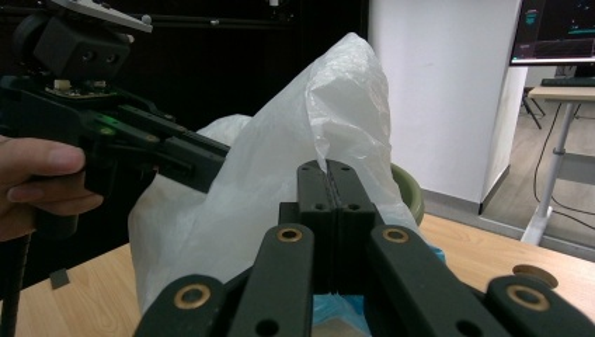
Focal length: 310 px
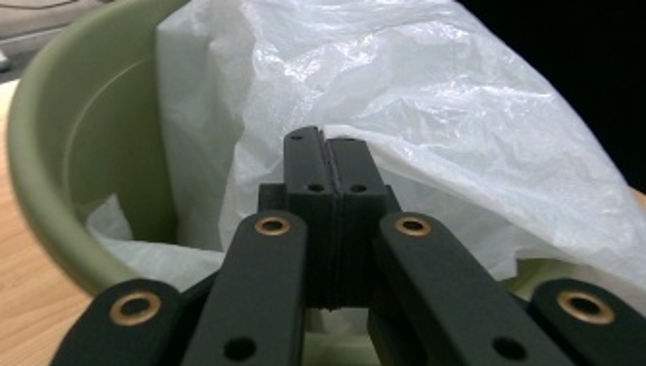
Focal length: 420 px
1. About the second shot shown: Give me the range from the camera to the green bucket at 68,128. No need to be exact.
approximately 16 centimetres
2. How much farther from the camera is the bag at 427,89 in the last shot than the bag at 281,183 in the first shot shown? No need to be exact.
3 centimetres
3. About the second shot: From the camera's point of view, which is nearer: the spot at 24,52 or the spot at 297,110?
the spot at 297,110
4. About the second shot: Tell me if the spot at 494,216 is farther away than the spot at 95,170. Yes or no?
no
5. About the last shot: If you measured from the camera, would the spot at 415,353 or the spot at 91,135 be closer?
the spot at 415,353
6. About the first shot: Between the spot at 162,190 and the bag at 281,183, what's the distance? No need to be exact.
approximately 12 centimetres
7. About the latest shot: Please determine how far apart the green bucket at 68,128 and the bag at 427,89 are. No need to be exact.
approximately 14 centimetres
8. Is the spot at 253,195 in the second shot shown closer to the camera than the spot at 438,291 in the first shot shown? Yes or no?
no
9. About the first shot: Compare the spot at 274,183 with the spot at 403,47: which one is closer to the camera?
the spot at 274,183
